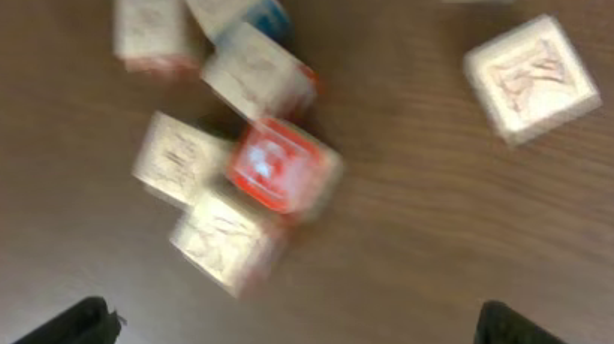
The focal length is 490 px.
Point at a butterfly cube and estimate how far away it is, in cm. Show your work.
Position in the image: (536, 90)
Opposite edges: (508, 34), (553, 125)
Size in the image = √((553 - 508)² + (125 - 34)²) = 102 px
True size ≈ 3.5 cm
Depth = focal length · true size / size in the image = 490 · 3.5 / 102 = 16.8 cm
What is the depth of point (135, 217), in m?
0.25
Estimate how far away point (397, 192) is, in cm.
20.7
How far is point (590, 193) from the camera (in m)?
0.18
